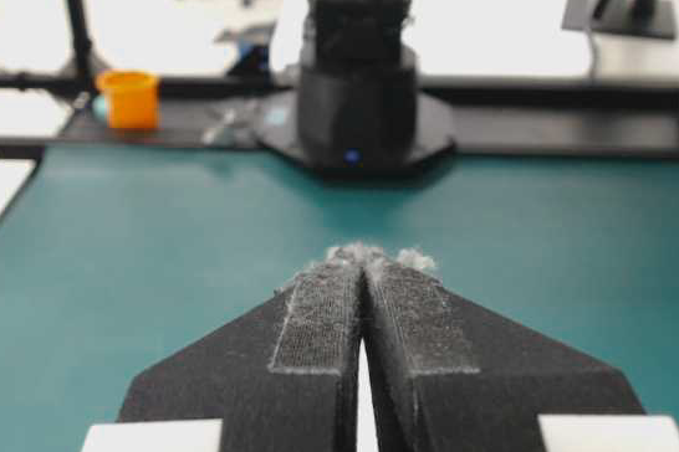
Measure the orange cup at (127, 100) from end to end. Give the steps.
True size ≈ 4.8 cm
Opposite edges: (107, 100), (157, 100)
Size in the image = 157 - 107 = 50 px
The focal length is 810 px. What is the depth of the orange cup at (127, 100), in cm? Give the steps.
Depth = focal length × true size / size in the image = 810 × 4.8 / 50 = 77.8 cm
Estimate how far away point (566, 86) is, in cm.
92.4
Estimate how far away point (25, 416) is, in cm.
45.7
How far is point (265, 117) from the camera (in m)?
0.819
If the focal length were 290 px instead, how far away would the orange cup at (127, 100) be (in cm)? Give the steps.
Depth = focal length × true size / size in the image = 290 × 4.8 / 50 = 27.8 cm
